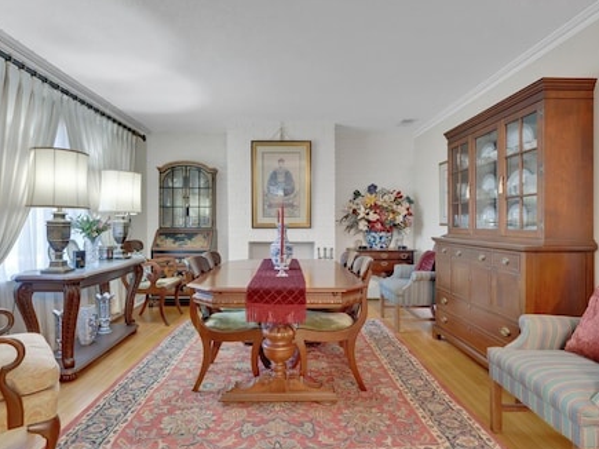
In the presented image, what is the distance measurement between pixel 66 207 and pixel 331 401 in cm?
237

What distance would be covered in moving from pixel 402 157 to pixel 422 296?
2.53 meters

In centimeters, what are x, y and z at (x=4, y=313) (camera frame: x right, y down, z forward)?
(-169, 51, 232)

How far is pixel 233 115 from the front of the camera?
5080mm

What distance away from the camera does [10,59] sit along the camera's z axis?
3.11m

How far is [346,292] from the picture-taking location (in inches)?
97.4

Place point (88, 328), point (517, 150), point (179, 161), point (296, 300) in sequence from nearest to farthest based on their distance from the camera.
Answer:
point (296, 300)
point (517, 150)
point (88, 328)
point (179, 161)

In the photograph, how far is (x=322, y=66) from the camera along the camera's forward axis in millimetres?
3526

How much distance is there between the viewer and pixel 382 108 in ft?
15.7

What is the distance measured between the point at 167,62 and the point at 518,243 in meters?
3.07

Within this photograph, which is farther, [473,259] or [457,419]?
[473,259]

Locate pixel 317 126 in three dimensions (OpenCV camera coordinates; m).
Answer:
(0.25, -1.35, 5.52)

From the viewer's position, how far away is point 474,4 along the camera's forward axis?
2.51 metres

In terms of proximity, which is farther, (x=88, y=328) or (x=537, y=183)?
(x=88, y=328)

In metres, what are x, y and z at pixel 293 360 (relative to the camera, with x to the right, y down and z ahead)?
(-0.05, 1.14, 3.39)

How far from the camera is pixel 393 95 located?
14.2ft

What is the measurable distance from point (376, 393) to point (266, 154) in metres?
3.60

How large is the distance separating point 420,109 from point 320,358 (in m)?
3.18

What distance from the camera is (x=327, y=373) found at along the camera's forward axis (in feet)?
10.2

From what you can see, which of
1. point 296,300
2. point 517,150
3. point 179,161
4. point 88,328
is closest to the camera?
point 296,300

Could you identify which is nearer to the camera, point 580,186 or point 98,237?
point 580,186

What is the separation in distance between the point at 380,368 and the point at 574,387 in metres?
1.67

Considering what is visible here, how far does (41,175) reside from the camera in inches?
116
